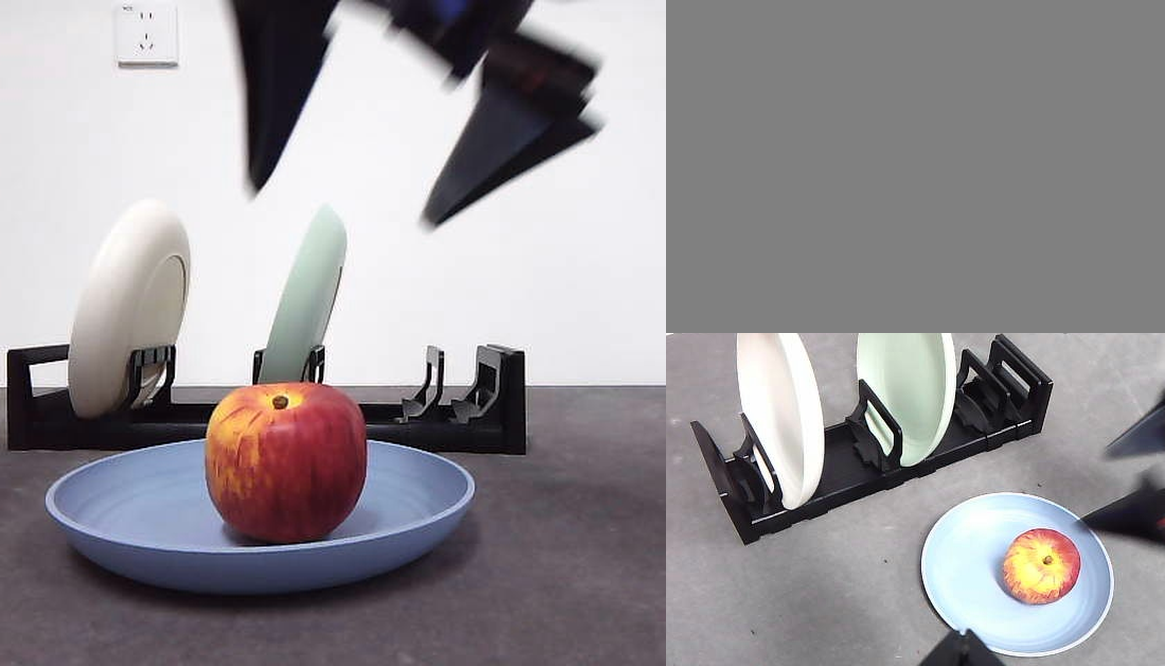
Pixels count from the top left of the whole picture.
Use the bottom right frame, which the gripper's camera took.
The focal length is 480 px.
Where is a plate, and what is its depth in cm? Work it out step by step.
Pixel: (964, 573)
Endpoints: (934, 526), (1102, 621)
Span in pixels = √((1102 − 934)² + (621 − 526)²) = 193 px
Actual span ≈ 20.2 cm
Distance from the camera = focal length × actual span / span in pixels = 480 × 20.2 / 193 = 50.2 cm
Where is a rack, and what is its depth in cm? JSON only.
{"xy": [848, 478], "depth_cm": 56.4}
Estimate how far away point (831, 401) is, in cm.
64.9
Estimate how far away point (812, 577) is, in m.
0.496
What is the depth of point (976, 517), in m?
0.547
